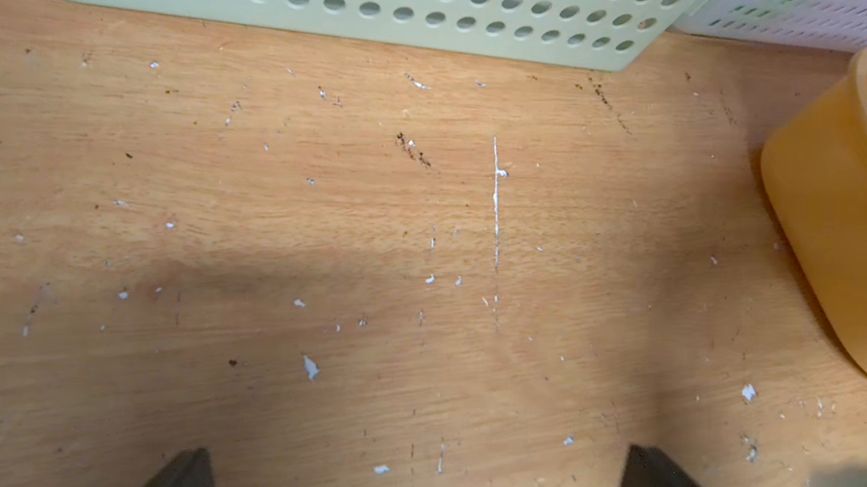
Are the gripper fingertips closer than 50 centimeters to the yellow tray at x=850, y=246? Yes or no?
Yes.
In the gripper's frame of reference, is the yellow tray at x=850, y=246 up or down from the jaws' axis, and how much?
3.2 centimeters down.
